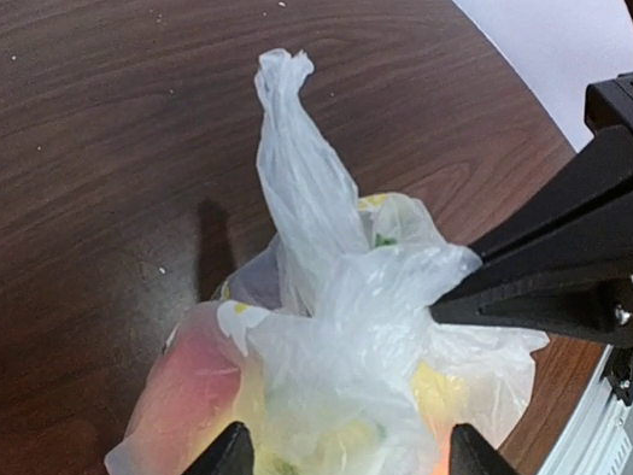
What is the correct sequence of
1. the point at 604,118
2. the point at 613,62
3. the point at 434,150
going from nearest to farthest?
1. the point at 604,118
2. the point at 434,150
3. the point at 613,62

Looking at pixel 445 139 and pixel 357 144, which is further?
pixel 445 139

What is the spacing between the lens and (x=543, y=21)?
504 millimetres

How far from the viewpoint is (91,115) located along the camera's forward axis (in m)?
0.27

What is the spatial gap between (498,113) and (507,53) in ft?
0.67

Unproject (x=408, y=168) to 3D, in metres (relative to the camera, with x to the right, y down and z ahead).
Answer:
(0.084, -0.064, 0.366)

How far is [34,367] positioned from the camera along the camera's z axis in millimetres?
201

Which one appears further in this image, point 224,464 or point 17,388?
point 17,388

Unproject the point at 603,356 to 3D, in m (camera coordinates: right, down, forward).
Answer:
(0.332, 0.141, 0.378)

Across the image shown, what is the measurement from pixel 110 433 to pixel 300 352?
0.568ft

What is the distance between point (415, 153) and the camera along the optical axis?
378 millimetres

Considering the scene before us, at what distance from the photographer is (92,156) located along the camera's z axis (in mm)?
263

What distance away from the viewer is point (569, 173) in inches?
3.88

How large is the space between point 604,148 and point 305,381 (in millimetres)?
109

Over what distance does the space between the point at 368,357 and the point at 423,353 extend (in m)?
0.02

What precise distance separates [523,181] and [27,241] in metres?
0.49

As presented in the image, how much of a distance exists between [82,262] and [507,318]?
0.24 m

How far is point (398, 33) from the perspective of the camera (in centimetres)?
45.3

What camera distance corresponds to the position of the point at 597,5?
1.394ft

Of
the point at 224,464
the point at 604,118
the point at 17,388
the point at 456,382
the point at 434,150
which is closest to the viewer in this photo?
the point at 224,464

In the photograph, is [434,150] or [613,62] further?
[613,62]

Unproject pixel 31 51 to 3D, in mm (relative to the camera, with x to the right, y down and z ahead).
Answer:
(-252, -160, 272)

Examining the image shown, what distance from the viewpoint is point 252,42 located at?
358 millimetres
